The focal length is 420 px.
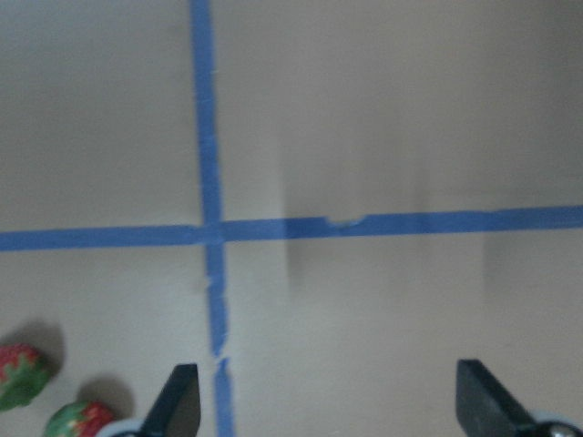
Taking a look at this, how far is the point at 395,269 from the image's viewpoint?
0.196 meters

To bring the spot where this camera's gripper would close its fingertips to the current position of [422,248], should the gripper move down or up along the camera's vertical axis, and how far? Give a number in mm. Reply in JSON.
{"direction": "up", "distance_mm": 45}

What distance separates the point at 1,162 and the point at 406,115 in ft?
0.636

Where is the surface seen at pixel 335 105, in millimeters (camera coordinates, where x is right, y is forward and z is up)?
(19, 186, 50)

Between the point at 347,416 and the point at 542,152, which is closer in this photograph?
the point at 542,152

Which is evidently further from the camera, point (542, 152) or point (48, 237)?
point (48, 237)

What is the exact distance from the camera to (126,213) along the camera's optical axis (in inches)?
8.02

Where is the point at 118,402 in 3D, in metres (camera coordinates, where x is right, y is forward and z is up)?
(-0.092, 0.222, -0.097)

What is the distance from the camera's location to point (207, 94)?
0.190 metres

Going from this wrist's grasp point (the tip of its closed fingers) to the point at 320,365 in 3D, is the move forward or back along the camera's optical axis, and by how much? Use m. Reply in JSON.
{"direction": "forward", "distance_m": 0.047}

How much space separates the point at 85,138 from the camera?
199 mm

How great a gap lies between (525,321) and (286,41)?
0.546 feet

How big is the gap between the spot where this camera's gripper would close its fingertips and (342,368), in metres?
0.050

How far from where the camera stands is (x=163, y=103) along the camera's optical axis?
7.59 inches

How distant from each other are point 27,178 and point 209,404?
0.144 m

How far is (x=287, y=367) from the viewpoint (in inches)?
8.25

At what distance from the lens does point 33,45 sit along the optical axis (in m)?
0.194

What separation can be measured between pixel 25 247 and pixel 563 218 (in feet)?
0.837

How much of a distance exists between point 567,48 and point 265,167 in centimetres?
13.5

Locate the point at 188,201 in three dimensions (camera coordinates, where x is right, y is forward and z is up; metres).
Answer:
(-0.049, 0.200, 0.009)

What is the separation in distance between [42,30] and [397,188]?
0.177 metres

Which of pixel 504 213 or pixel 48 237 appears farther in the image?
pixel 48 237

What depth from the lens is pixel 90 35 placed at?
19.1 centimetres

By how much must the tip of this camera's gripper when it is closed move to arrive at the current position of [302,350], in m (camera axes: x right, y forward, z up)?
(-0.007, 0.047, -0.006)

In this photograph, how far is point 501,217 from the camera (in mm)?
187
